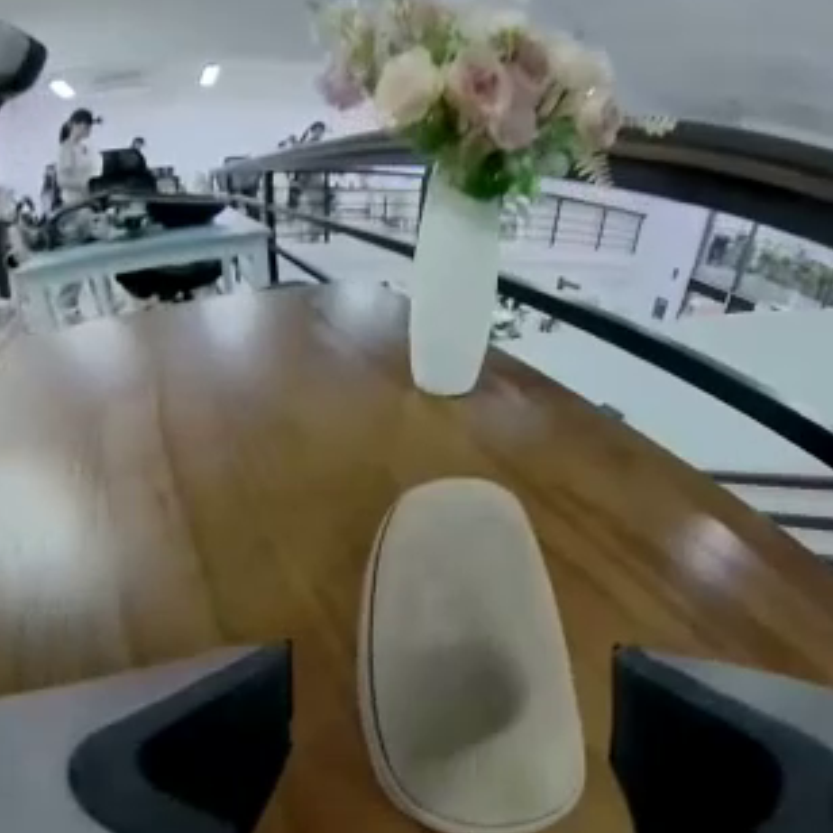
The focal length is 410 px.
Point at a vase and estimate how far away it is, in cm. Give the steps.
Pixel: (455, 290)
Edge pixels: (412, 279), (496, 284)
Size in pixels = √((496 - 412)² + (284 - 279)²) = 84 px
Actual size ≈ 7.1 cm
Distance = focal length · actual size / size in pixels = 410 · 7.1 / 84 = 34.7 cm
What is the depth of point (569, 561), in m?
0.235
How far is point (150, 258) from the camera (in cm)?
100.6
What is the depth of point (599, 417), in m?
0.379
